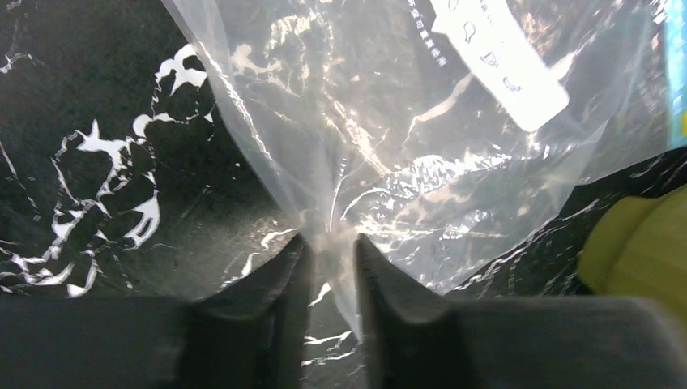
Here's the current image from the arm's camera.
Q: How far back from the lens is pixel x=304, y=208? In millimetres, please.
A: Approx. 183 millimetres
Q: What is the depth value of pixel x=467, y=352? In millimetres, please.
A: Approx. 32 millimetres
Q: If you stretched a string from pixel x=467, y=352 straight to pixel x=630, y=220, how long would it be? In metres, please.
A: Approx. 0.261 metres
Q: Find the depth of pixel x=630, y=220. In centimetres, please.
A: Approx. 22.4 centimetres
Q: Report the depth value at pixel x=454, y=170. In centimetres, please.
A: Approx. 19.8 centimetres
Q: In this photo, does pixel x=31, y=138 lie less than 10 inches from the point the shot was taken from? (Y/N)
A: Y
